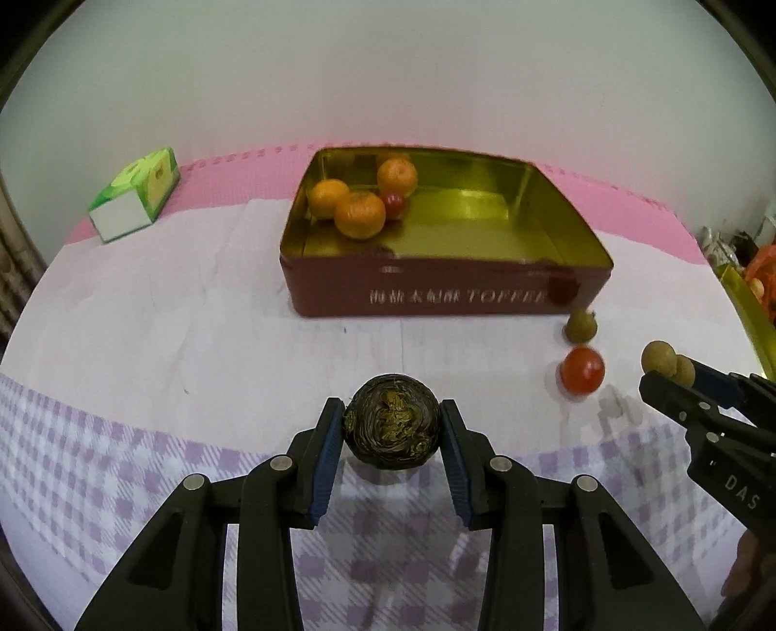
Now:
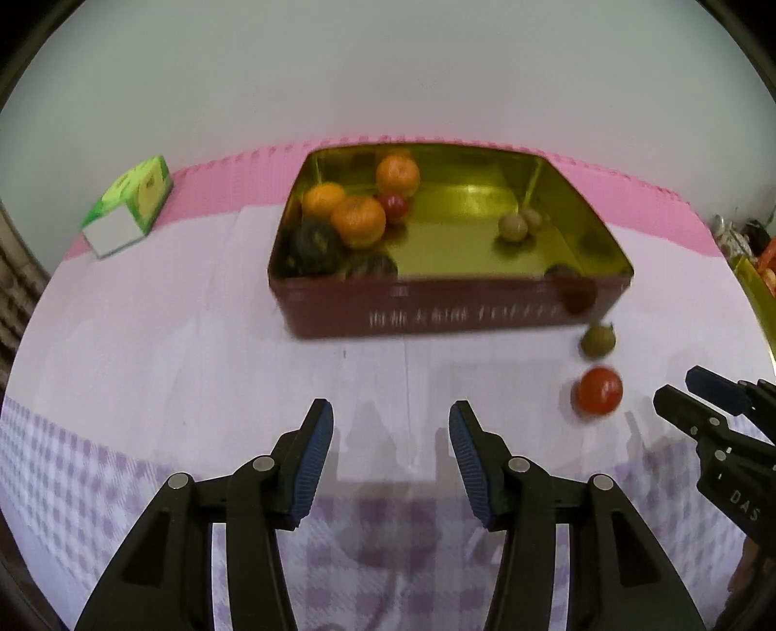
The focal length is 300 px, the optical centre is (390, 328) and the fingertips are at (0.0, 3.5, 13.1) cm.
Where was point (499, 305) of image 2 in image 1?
[488, 290]
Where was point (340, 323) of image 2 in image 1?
[342, 301]
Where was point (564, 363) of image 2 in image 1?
[549, 346]
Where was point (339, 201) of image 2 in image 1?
[343, 195]
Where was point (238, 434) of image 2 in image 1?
[239, 403]
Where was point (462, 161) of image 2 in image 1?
[457, 166]
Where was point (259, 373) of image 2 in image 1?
[262, 347]
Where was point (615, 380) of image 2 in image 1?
[597, 360]
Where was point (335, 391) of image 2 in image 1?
[334, 364]
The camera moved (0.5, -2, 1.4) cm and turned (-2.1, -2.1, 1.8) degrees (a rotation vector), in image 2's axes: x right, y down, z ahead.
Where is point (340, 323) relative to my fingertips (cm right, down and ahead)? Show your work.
Match in image 1: (342, 301)
Lens distortion: small
Corrected for the turn = (342, 301) rotated by (2.1, 2.1, -1.8) degrees = (352, 291)
Parallax in y = 291 − 323 = -32 px
Pixels from centre = 291 − 328 = -37 px
Depth = (focal length × move down − pixels from centre × move ahead) / parallax = (300 × (-2) − (-37) × 1.4) / (-32) = (-600 − (-51.8)) / (-32) = -548.2 / (-32) = 17.1 cm
Right of the camera = (x − centre x) × depth / focal length = (340 − 390) × 17.1 / 300 = -2.9 cm
Down from the camera = (y − centre y) × depth / focal length = (323 − 328) × 17.1 / 300 = -0.3 cm
From the fingertips = (right, down, depth) − fingertips = (-2.9, -0.3, 17.1) − (0.0, 3.5, 13.1) = (-2.9, -3.8, 4.0) cm
Is that point where the fingertips would close? no
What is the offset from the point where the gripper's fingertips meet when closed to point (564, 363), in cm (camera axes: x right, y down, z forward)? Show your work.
Match in image 1: (549, 346)
Lens distortion: too large to triangulate
Estimated depth ≈ 17.1 cm
Right of the camera ≈ 11.4 cm
Down from the camera ≈ 2.3 cm
From the fingertips = (right, down, depth) − fingertips = (11.4, 2.3, 17.1) − (0.0, 3.5, 13.1) = (11.4, -1.2, 4.0) cm
Is that point where the fingertips would close? no
